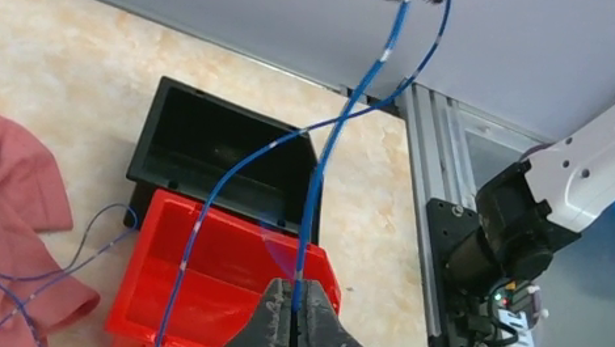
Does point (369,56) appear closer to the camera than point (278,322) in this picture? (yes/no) No
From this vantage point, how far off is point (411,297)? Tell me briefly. About 22.4 in from the camera.
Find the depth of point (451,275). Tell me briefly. Depth: 23.2 in.
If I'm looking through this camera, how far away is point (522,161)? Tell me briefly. Roughly 20.4 in.
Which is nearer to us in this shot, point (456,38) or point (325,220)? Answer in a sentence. It's point (325,220).
